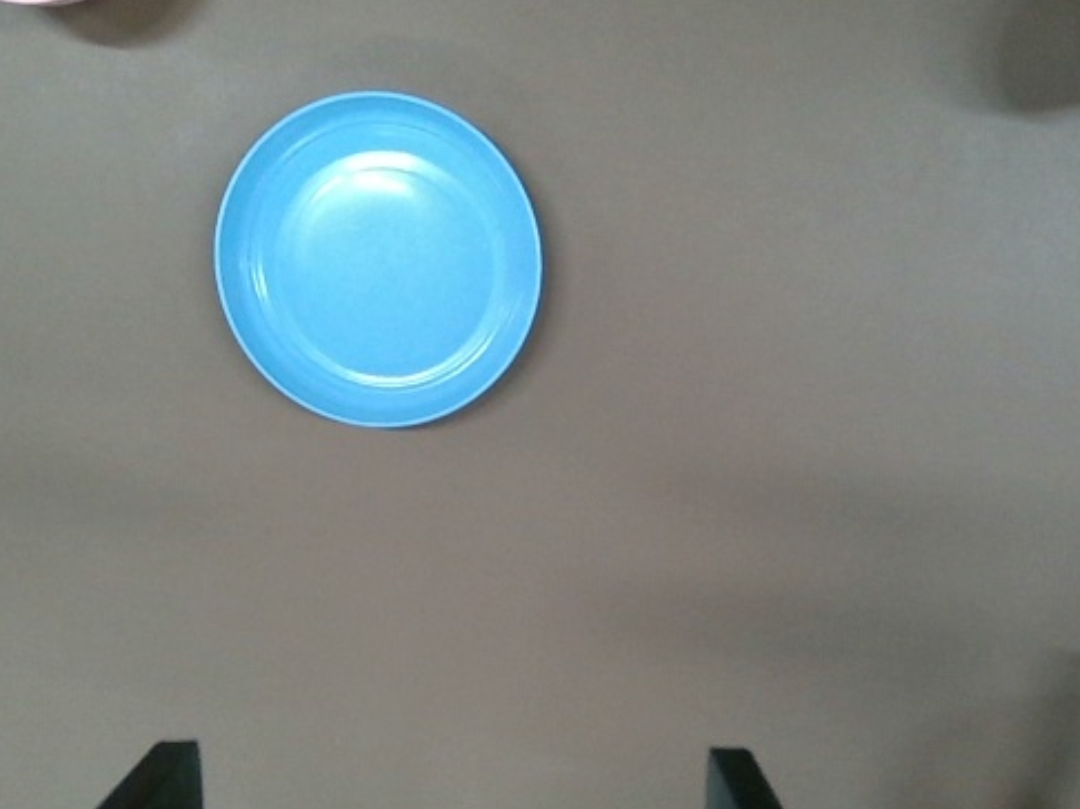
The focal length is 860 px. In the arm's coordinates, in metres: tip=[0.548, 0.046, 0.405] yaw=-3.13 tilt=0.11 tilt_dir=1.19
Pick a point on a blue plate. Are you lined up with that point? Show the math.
Blue plate: at (376, 230)
Spot straight below the gripper: (520, 415)
Error right in the image ≈ -0.087 m
Error up in the image ≈ 0.117 m
Image right, in the arm's axes = (cos(yaw), sin(yaw)) = (cos(-3.13), sin(-3.13)) = (-1.000, -0.012)
Image up, in the arm's axes = (-sin(yaw), cos(yaw)) = (0.012, -1.000)
Move = error right × image right + error up × image up = -0.087 × (-1.000, -0.012) + 0.117 × (0.012, -1.000) = (0.088, -0.116) m
Target = tip + move = (0.548, 0.046) + (0.088, -0.116) = (0.636, -0.070) m
Length of the move = √(0.088² + (-0.116)²) = 0.146 m
Lined up (within 0.02 m)? 0.146 ≥ 0.02, so no
